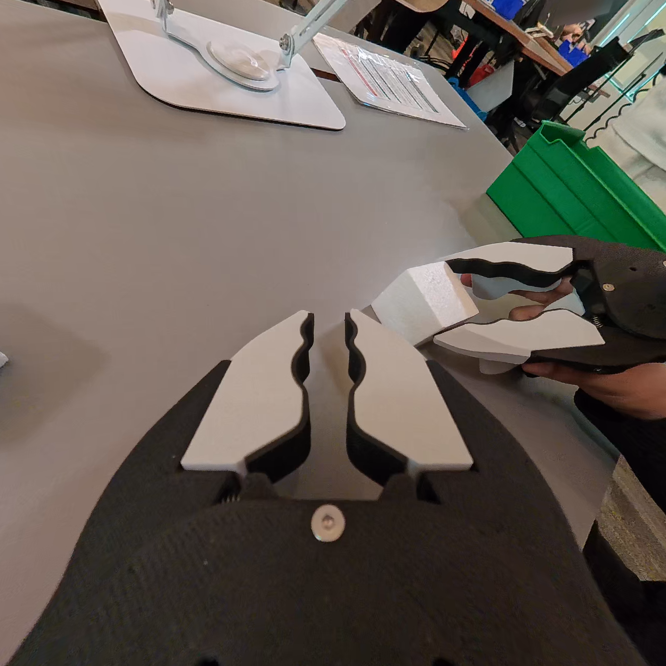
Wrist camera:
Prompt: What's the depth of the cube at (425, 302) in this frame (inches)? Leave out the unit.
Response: 7.5

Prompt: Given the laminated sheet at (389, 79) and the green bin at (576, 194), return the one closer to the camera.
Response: green bin

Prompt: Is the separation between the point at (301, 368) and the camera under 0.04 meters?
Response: no

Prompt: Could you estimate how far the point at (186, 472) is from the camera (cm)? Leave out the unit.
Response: 6.2

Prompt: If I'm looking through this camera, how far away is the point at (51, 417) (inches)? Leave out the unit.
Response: 4.9

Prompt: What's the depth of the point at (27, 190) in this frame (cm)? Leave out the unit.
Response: 16.2

